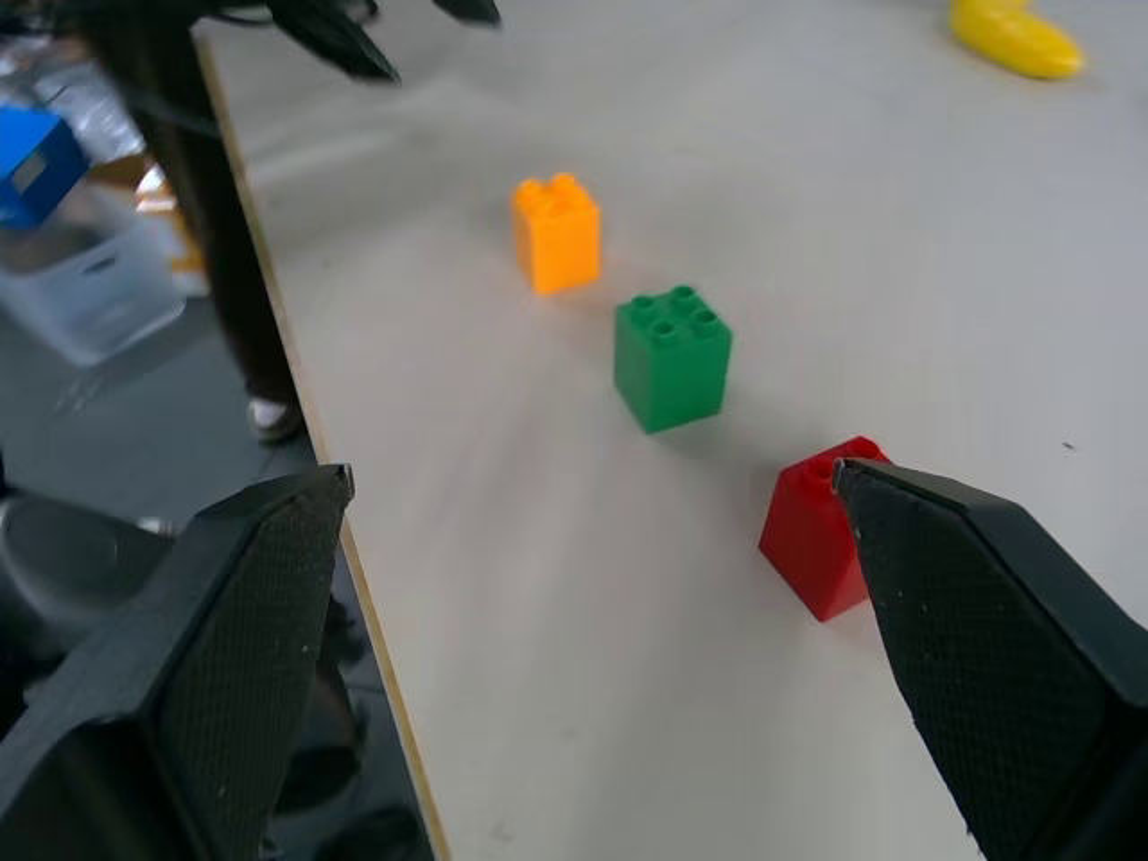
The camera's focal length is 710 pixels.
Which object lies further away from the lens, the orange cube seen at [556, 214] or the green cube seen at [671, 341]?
The orange cube.
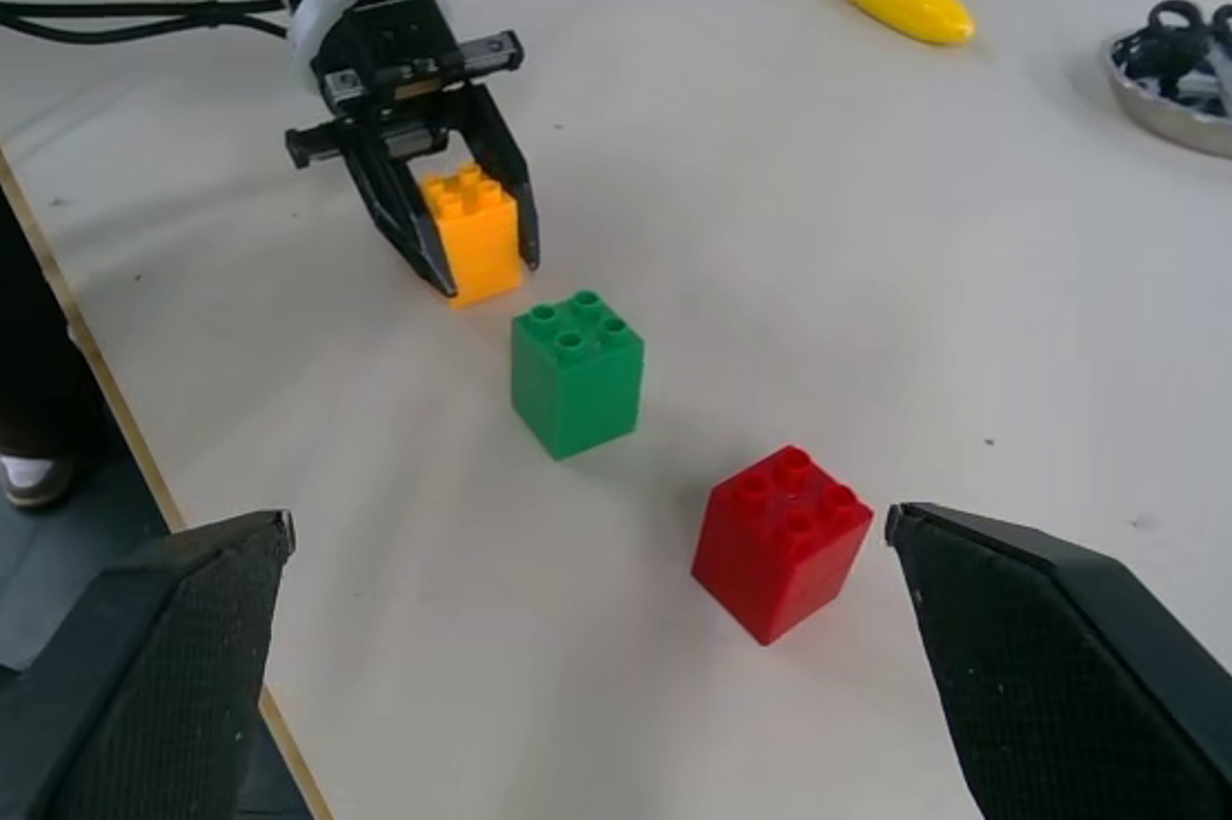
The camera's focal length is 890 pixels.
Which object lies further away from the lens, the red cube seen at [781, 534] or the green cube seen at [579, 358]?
The green cube.
